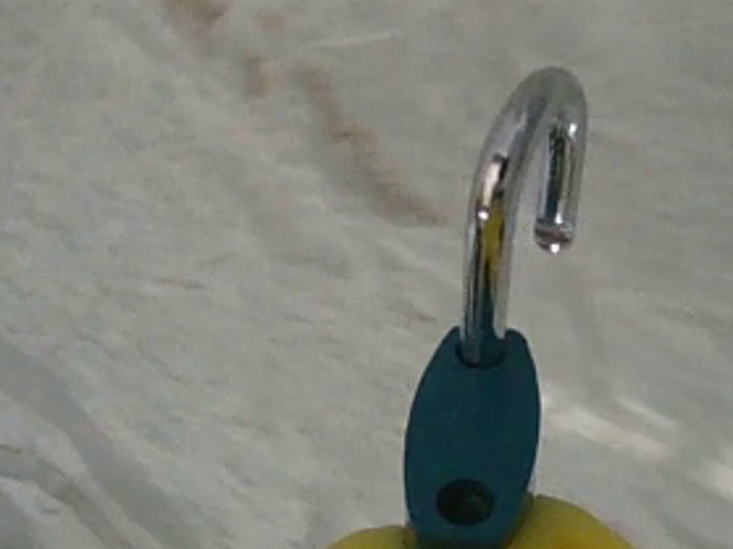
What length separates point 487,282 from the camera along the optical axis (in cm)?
8.7

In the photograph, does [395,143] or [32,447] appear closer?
[395,143]

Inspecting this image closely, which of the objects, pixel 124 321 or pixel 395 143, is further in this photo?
pixel 124 321

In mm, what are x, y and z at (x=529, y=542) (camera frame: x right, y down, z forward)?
(14, 22, 87)

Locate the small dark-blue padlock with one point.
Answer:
(468, 442)

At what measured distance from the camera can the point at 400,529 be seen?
9.3 cm

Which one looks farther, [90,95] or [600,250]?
[90,95]

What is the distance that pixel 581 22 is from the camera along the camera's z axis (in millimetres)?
139

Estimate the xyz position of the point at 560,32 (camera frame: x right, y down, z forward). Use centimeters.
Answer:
(2.7, -3.4, 14.1)

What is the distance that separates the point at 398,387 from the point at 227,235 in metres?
0.042

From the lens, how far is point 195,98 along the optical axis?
0.184 m

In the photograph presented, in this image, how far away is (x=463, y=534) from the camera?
84 millimetres

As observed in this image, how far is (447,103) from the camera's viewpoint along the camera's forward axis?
0.155 meters

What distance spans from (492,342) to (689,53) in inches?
2.49

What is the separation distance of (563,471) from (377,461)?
3.5 cm

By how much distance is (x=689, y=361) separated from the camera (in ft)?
0.464

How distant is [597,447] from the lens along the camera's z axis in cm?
15.3

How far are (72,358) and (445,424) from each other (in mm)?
148
